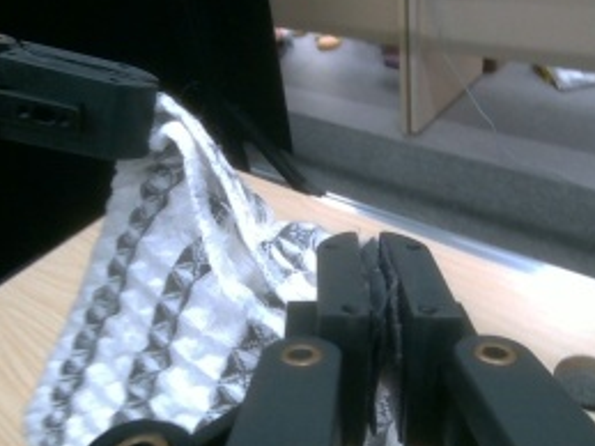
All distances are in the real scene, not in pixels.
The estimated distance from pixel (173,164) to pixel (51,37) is 4 ft.
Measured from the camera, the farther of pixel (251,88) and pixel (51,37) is pixel (251,88).
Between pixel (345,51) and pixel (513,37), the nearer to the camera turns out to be pixel (513,37).
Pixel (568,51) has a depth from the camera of 4 ft.
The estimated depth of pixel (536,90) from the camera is 6 ft.
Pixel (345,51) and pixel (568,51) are 4 ft apart.
